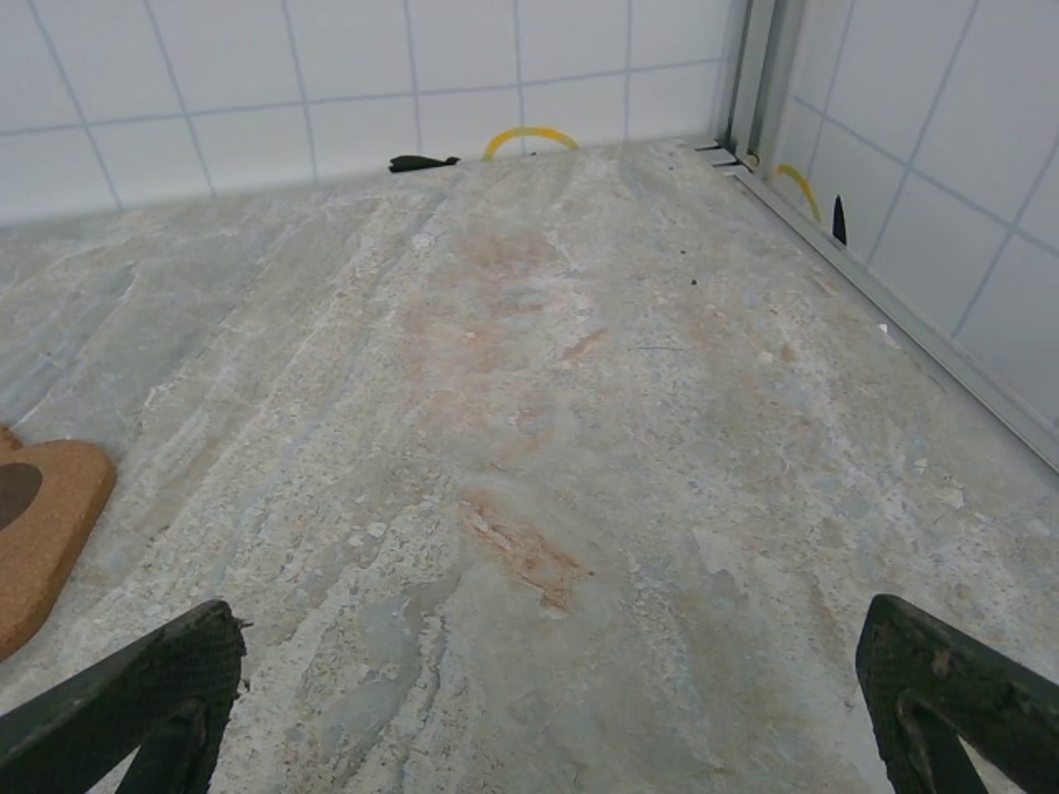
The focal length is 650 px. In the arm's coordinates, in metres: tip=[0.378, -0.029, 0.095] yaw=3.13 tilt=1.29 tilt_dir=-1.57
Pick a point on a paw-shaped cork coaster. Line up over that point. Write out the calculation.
Paw-shaped cork coaster: pixel (57, 483)
Spot straight below the gripper: below the image
Offset right in the image: about -0.176 m
Offset up in the image: about 0.098 m
Image right, in the arm's axes = (cos(yaw), sin(yaw)) = (cos(3.13), sin(3.13)) = (-1.000, 0.012)
Image up, in the arm's axes = (-sin(yaw), cos(yaw)) = (-0.012, -1.000)
Move = offset right * image right + offset up * image up = -0.176 * (-1.000, 0.012) + 0.098 * (-0.012, -1.000) = (0.175, -0.100) m
New position = tip + move = (0.378, -0.029) + (0.175, -0.100) = (0.553, -0.129) m
Length of the move = sqrt(0.175^2 + (-0.100)^2) = 0.202 m
Already lined up (within 0.02 m)? 0.202 >= 0.02, so no
